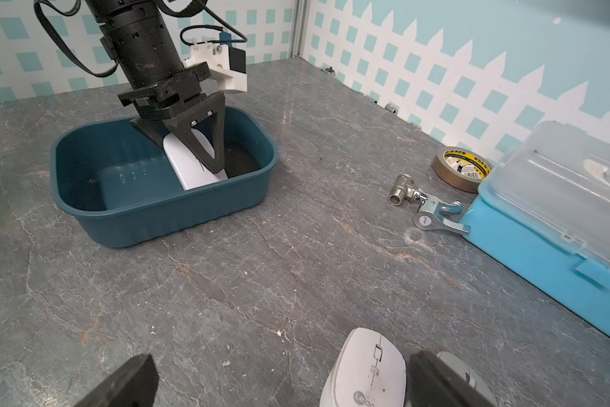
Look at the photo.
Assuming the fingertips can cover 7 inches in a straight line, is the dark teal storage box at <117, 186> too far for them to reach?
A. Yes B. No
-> A
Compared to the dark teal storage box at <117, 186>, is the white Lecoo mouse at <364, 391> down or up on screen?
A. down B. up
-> A
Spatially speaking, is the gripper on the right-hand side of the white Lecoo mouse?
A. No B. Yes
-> A
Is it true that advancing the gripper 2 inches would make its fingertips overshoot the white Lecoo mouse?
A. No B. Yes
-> A
